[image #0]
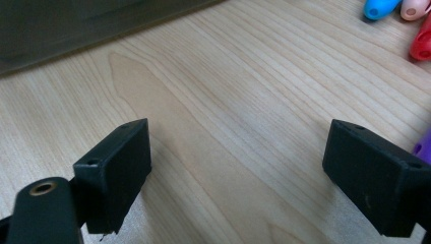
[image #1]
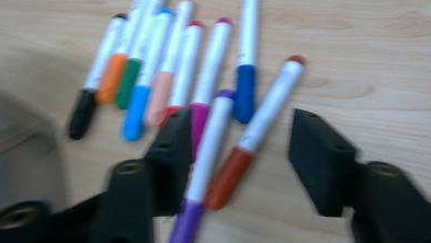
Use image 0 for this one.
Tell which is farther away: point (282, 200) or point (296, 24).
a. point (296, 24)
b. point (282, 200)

a

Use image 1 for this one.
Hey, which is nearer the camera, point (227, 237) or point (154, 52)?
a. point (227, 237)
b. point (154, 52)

a

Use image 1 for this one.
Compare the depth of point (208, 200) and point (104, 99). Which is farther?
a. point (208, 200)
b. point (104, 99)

b

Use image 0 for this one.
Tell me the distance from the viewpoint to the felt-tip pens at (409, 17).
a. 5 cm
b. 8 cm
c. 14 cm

c

